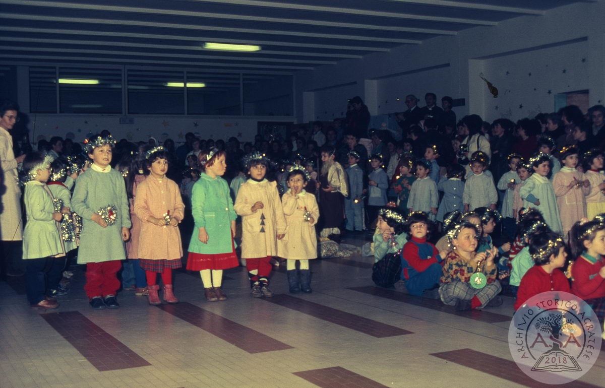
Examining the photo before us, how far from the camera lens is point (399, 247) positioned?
9148mm

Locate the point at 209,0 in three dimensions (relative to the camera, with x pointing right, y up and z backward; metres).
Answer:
(-1.57, 3.27, -12.76)

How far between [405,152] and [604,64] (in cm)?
389

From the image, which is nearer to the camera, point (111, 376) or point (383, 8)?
point (111, 376)

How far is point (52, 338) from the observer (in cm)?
665

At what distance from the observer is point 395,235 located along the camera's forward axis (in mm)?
9195

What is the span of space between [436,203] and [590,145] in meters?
2.51

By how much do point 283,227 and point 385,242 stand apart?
1.41 m

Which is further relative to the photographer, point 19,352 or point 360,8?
point 360,8

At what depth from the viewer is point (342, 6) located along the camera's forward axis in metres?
14.0

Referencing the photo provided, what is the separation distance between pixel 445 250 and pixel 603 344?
7.32 feet

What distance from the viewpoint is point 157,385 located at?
5184mm

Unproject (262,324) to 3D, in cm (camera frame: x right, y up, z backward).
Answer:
(-37, -123, -710)

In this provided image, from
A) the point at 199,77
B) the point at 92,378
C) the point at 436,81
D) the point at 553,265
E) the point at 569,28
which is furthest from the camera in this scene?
the point at 199,77

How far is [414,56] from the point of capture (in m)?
18.3

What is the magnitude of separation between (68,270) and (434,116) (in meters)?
8.08

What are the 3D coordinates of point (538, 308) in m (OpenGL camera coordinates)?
(2.03, -0.98, -6.51)

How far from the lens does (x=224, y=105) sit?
86.1ft

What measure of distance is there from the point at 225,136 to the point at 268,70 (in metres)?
2.60

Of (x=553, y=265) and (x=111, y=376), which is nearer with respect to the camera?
(x=111, y=376)

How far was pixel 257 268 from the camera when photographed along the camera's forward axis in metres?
8.70

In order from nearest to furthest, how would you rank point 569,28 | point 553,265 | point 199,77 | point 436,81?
point 553,265
point 569,28
point 436,81
point 199,77

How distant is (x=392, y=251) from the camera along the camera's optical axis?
9094 millimetres
